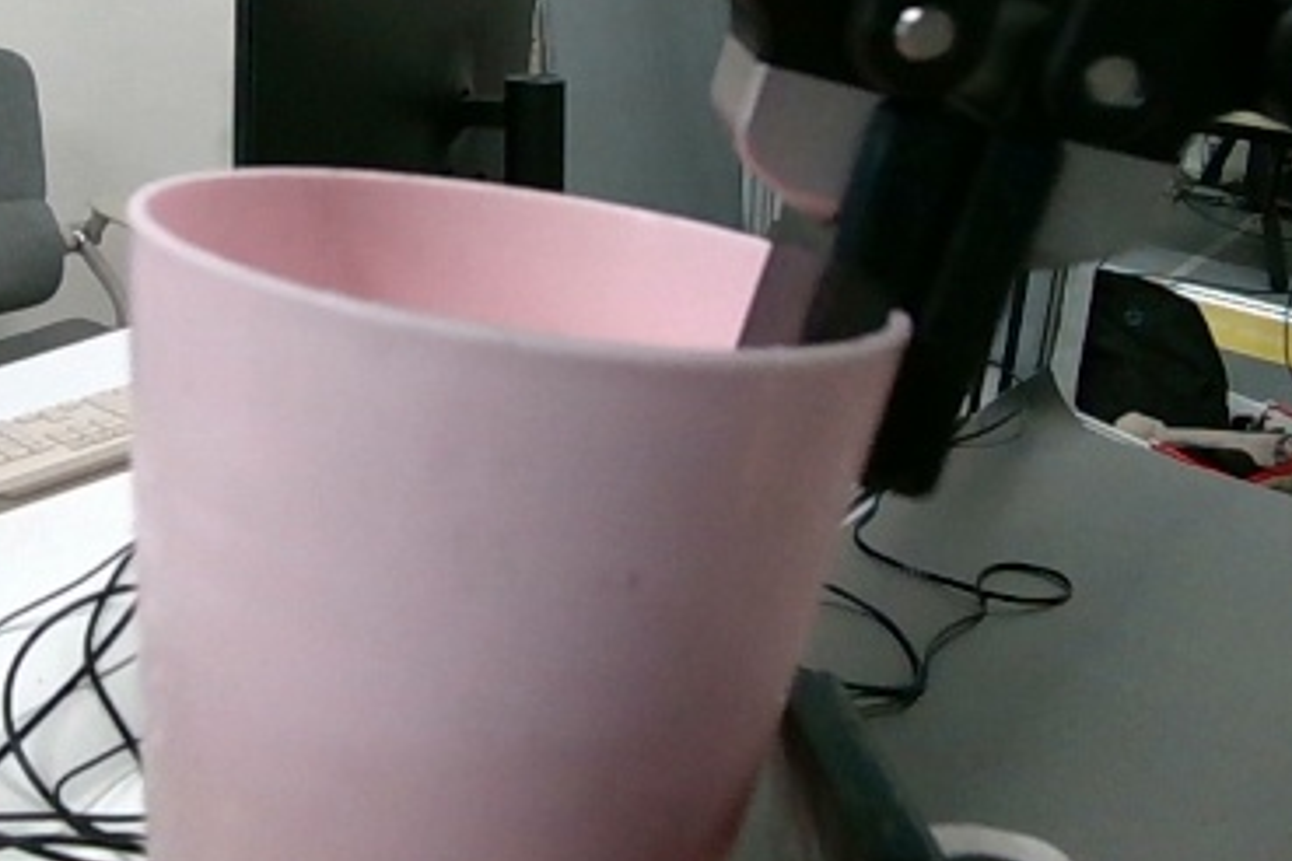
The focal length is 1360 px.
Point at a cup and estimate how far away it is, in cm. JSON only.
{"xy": [449, 621], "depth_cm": 10.5}
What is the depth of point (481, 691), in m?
0.107
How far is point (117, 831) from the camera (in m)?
0.701
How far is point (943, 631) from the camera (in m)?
0.874
